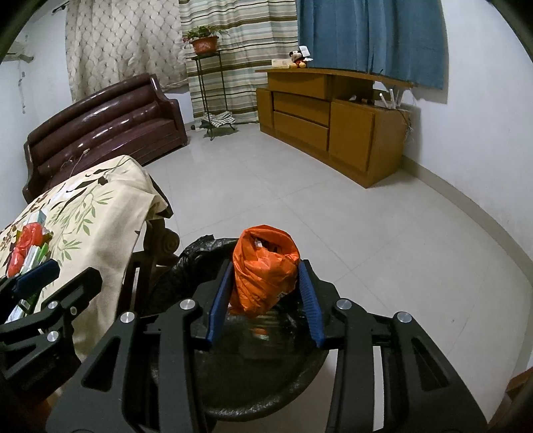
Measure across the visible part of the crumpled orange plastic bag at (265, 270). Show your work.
Real size ≈ 5.0 cm
Endpoints: (263, 314), (268, 225)
Apparent size = √((268 − 263)² + (314 − 225)²) = 89 px
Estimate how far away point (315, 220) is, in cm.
100.4
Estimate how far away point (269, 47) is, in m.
1.655
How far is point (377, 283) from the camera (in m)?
0.703
